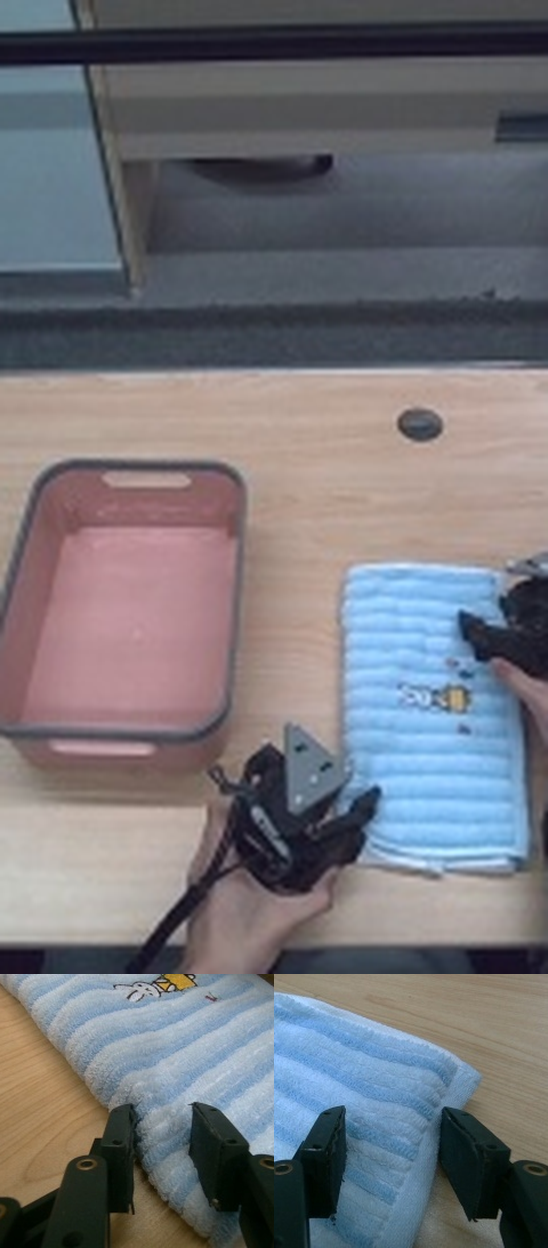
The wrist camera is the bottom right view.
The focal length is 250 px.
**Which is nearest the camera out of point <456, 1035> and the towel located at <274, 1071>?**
towel located at <274, 1071>

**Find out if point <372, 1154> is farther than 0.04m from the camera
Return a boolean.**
True

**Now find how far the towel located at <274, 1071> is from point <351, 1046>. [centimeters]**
3.9

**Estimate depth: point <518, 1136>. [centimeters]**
12.1

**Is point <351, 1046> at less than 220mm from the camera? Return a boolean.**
True

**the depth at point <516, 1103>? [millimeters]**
130

